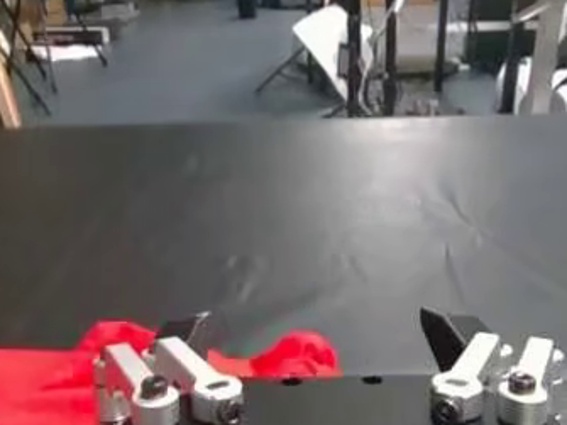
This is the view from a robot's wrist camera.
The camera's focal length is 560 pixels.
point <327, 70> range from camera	3.04 m
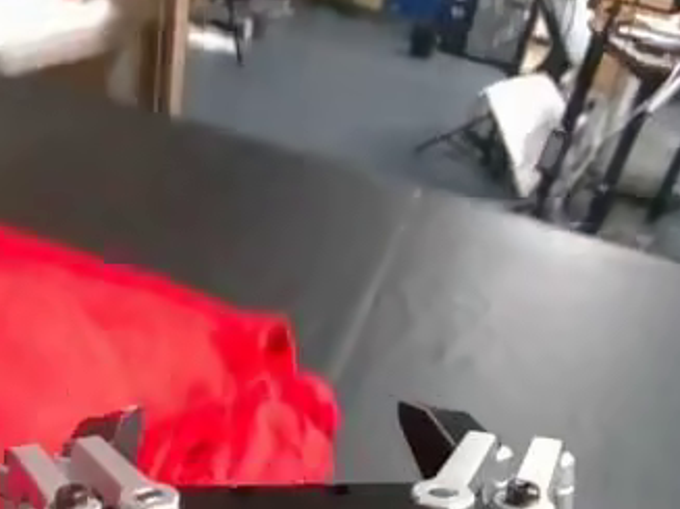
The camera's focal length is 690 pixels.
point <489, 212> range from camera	0.57 m
